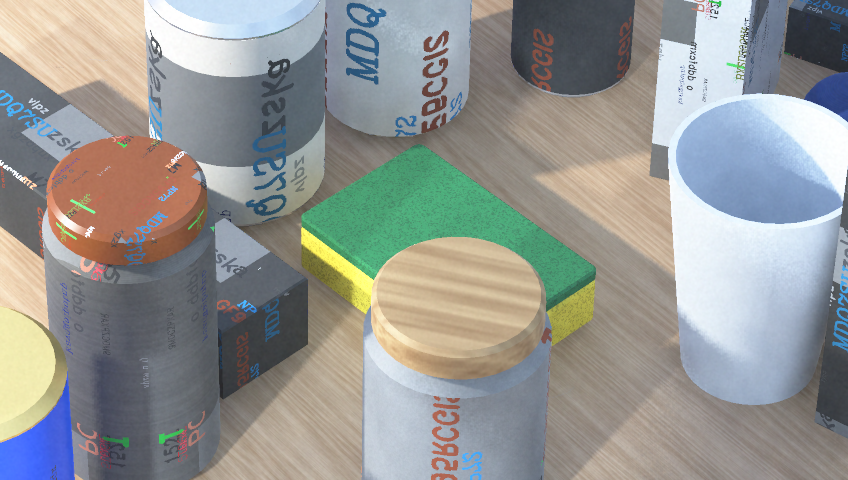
Operator: Does the jar located at (456, 365) sit beyond the 8 feet mark from the camera?
Robot: no
Operator: Depth of the surface at (503, 66) from the viewer? [feet]
Robot: roughly 5.3 feet
Operator: Along the viewing direction, how far away is the cup located at (751, 268)? [feet]
Robot: roughly 4.6 feet
Operator: Estimate the distance from the camera to the surface at (544, 298). [feet]
Robot: roughly 4.5 feet
Operator: Could you check if the surface at (286, 338) is closer to the camera than 10 feet?
Robot: yes
Operator: From where this photo was taken, how far away is the surface at (187, 405)? [feet]
Robot: roughly 4.6 feet
Operator: Find the depth of the surface at (18, 316). [feet]
Robot: roughly 4.4 feet
Operator: Give me the range from the camera to the surface at (311, 10). [feet]
Robot: roughly 4.9 feet
